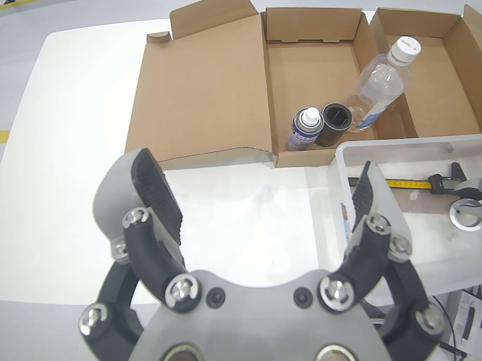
- object width the white cap at (405, 50): 1.4 inches
- distance the white cap at (405, 50) to the dark hollow metal cylinder at (337, 117): 5.1 inches
- the white cap at (405, 50) observed depth: 9.2 inches
- viewer distance to the dark hollow metal cylinder at (337, 117): 13.4 inches
